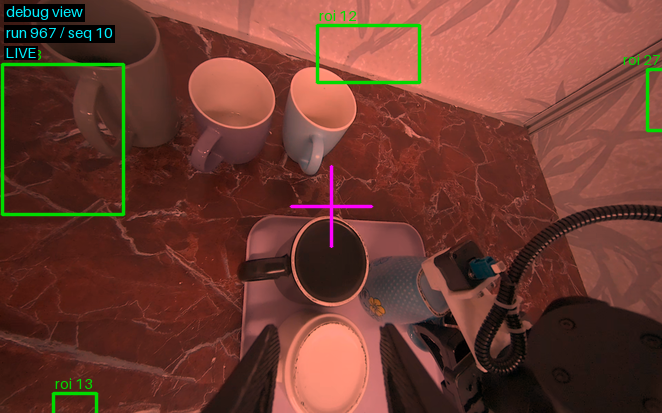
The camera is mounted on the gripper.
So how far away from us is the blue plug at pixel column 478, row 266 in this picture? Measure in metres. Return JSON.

{"result_m": 0.183}

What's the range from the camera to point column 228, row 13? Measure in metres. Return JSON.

{"result_m": 0.387}

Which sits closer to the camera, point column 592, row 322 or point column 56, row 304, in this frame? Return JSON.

{"result": "point column 592, row 322"}

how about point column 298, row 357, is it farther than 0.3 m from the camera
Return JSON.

{"result": false}

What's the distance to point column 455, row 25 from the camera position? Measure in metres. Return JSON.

{"result_m": 0.433}

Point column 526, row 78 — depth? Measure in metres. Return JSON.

{"result_m": 0.558}

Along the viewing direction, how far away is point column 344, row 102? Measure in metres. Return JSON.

{"result_m": 0.296}

